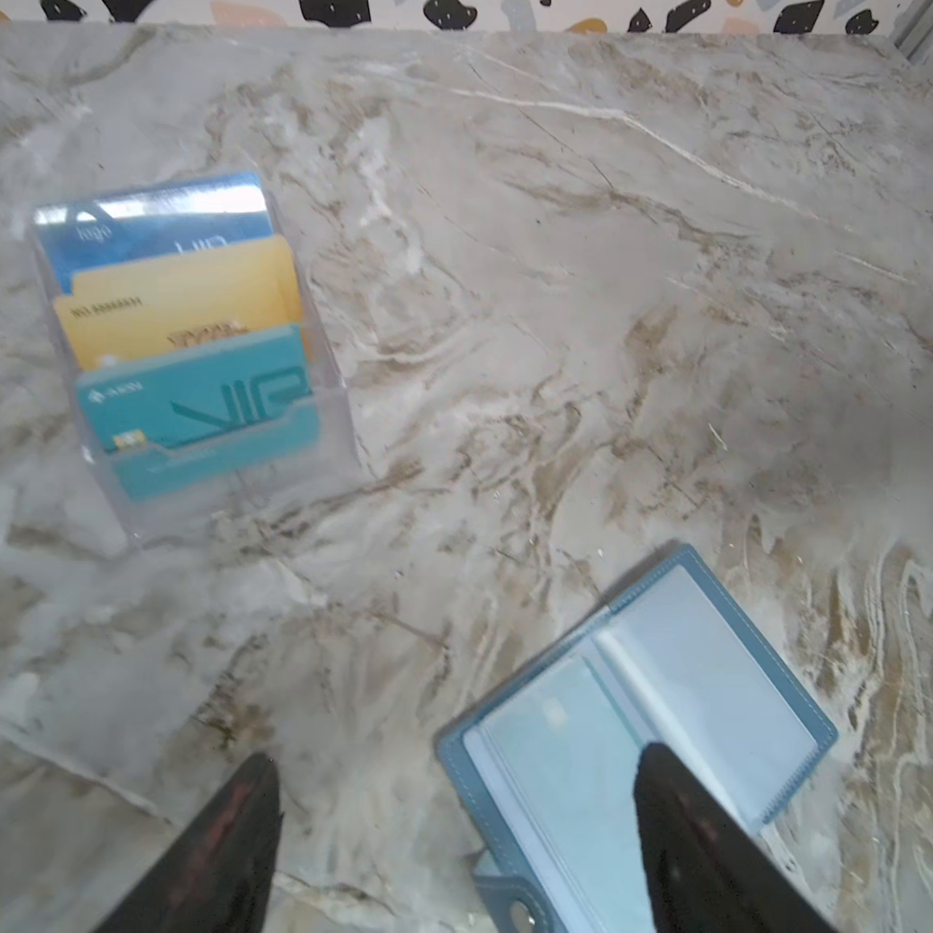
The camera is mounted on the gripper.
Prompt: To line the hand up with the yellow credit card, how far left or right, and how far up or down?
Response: left 12.7 centimetres, then up 4.3 centimetres

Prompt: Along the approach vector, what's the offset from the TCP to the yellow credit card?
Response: 16.4 centimetres

